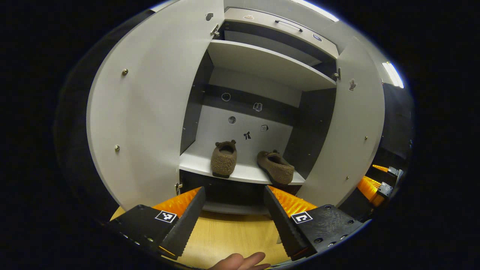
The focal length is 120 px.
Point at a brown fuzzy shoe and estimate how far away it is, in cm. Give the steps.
Position in the image: (222, 163)
Edges: (211, 159), (236, 159)
Size in pixels = 236 − 211 = 25 px
Actual size ≈ 7.6 cm
Depth = focal length × actual size / size in pixels = 120 × 7.6 / 25 = 36.5 cm
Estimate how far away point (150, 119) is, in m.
0.147
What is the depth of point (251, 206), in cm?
45.3
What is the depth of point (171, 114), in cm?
21.9
